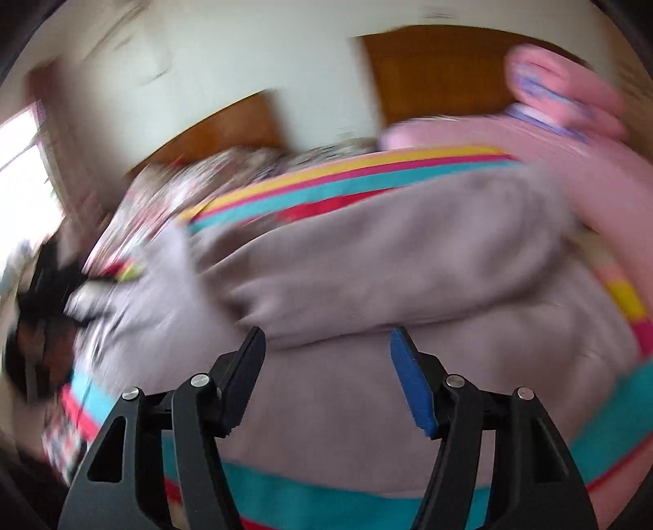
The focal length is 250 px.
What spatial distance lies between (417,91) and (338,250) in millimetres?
1363

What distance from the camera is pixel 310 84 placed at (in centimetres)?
123.0

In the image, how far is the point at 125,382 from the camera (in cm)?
21.6

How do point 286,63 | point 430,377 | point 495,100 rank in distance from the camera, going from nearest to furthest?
1. point 430,377
2. point 495,100
3. point 286,63

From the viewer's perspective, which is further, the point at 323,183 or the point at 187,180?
the point at 187,180

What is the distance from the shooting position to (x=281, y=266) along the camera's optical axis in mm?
242

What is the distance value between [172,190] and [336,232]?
1620mm

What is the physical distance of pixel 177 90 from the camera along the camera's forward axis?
1.215 metres

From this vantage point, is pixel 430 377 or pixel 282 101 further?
pixel 282 101

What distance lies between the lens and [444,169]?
1.198ft

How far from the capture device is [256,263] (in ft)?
0.825

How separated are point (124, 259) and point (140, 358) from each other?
475 millimetres

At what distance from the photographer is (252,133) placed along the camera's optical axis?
1.436 m

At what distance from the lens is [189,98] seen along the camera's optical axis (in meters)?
1.268

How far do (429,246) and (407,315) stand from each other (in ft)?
0.218

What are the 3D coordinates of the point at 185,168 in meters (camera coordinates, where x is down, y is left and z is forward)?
(-0.738, 1.030, 1.498)

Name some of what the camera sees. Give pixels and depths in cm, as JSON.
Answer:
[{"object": "pants", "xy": [368, 264], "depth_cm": 21.5}]

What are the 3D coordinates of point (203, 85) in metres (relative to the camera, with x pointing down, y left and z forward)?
(-1.272, 0.859, 1.209)
